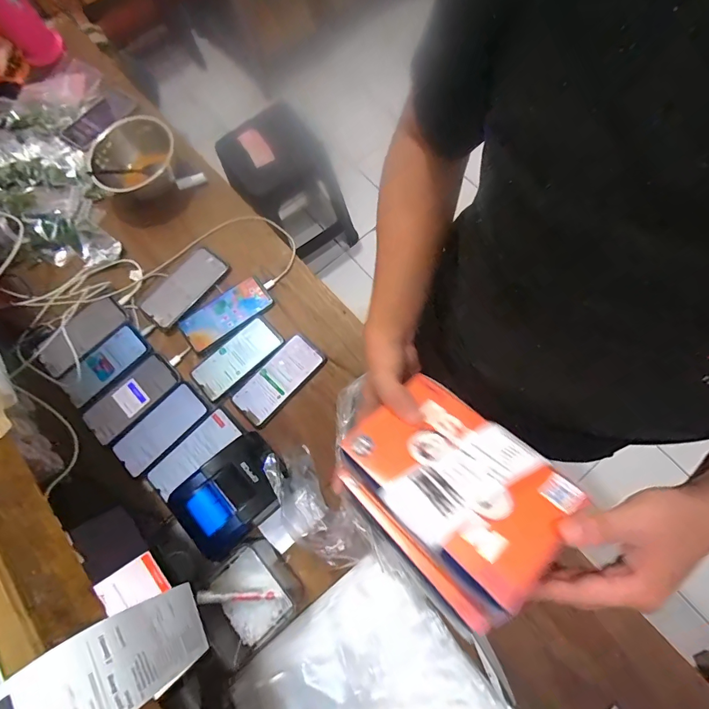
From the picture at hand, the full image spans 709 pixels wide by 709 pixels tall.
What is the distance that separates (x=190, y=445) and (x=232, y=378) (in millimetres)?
128

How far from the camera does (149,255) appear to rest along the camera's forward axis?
816mm

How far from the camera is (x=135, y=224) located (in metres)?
0.784

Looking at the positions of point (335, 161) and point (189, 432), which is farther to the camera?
point (335, 161)

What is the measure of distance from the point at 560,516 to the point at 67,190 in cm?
100.5

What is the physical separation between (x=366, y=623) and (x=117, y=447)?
479 mm

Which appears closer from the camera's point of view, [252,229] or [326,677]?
[326,677]

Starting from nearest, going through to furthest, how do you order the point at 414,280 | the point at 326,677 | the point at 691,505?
the point at 691,505 < the point at 414,280 < the point at 326,677

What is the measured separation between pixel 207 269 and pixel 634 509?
2.338ft

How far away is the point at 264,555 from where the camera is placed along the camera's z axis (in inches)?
23.49

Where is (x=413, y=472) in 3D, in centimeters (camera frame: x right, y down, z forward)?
(4.9, 9.7, 32.4)

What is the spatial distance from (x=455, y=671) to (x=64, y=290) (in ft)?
2.815

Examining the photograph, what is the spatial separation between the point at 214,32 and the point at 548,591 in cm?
130.9

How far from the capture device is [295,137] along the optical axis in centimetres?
121.3

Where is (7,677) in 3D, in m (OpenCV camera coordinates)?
(-0.197, 0.183, 0.224)

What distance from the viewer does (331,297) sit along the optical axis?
0.725 m

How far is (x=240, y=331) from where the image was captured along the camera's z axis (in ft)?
2.308

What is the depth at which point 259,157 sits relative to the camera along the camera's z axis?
1167 mm

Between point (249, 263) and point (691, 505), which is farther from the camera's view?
point (249, 263)

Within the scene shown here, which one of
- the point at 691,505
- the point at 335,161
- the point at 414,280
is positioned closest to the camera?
the point at 691,505

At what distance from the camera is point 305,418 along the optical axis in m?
0.660

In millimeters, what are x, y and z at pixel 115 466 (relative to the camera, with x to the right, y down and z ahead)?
(-392, 184, 649)

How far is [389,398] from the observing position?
37.6cm
